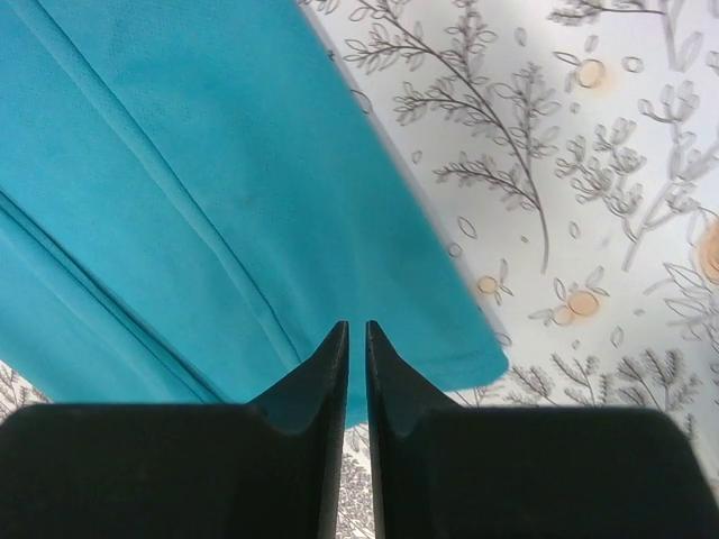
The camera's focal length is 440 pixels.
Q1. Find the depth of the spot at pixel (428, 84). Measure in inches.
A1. Approx. 6.4in

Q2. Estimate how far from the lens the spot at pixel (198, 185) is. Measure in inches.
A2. Approx. 7.6in

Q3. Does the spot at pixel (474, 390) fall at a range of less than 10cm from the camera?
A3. No

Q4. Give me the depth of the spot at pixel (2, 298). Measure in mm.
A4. Approx. 241mm

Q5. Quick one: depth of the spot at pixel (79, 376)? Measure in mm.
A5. Approx. 259mm

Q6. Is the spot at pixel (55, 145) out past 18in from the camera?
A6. No

